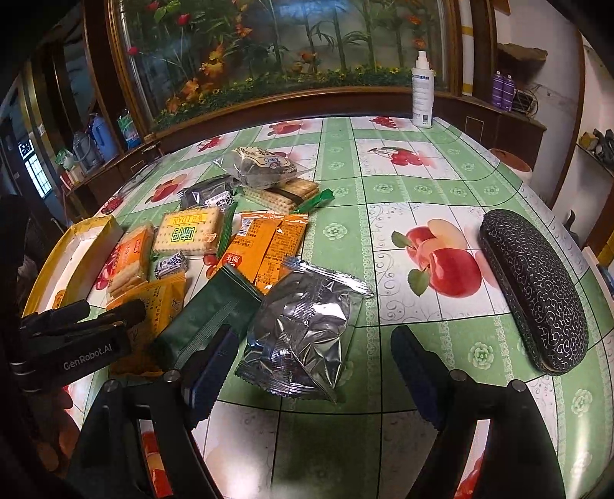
Relative to the camera, point (500, 277) sits at a depth of 0.146 m.
Point (403, 111) appears at a camera distance of 0.951 m.
Going straight from point (255, 433) to point (212, 107) covers 1.375 m.
In the comparison between point (255, 433) and point (243, 71), the closer to the camera is point (255, 433).
Point (212, 107) is farther from the camera than point (319, 168) by 0.671 m.
